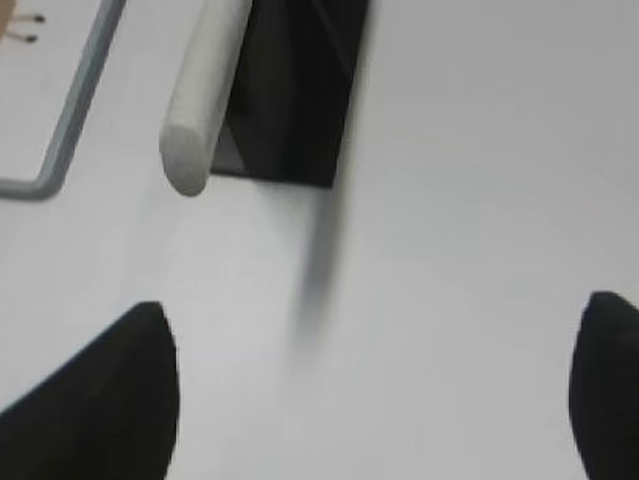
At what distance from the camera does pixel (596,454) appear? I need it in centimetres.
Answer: It's about 11.0cm away.
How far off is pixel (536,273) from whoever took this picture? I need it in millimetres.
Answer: The depth is 408mm.
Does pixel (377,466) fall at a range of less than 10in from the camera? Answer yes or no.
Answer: No
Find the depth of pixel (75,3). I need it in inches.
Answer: The camera is 19.4in from pixel (75,3).
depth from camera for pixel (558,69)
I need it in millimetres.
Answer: About 453mm from the camera.
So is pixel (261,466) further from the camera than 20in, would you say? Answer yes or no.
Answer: No
